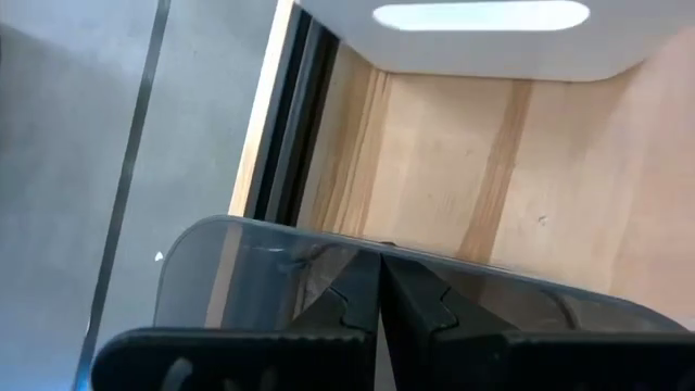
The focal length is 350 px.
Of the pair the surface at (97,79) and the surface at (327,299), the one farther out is the surface at (97,79).
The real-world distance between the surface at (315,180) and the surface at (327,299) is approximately 11.3 centimeters.
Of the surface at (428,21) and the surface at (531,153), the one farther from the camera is the surface at (531,153).
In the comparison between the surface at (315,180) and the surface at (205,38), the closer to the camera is the surface at (315,180).
